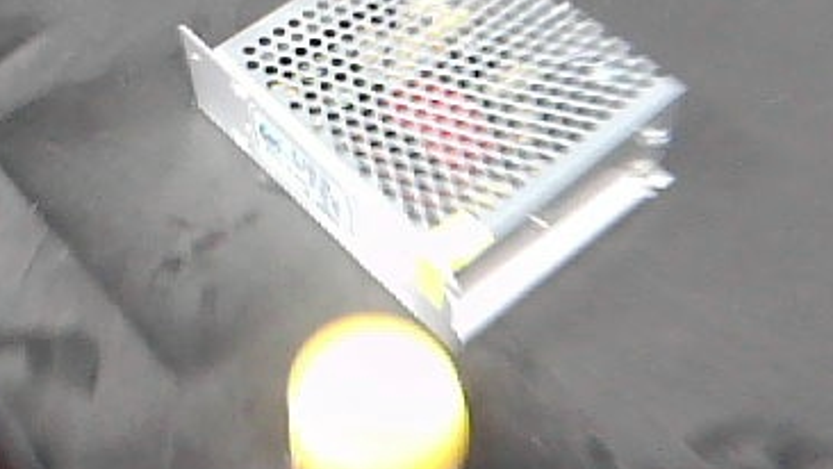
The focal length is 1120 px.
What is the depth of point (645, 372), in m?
0.33
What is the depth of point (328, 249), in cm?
35.3
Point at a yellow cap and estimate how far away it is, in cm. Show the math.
Position in the image: (374, 395)
Edges: (290, 416), (467, 416)
Span in pixels = 467 − 290 = 177 px
Physical span ≈ 3.9 cm
Depth = focal length × physical span / span in pixels = 1120 × 3.9 / 177 = 24.7 cm
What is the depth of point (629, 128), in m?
0.33
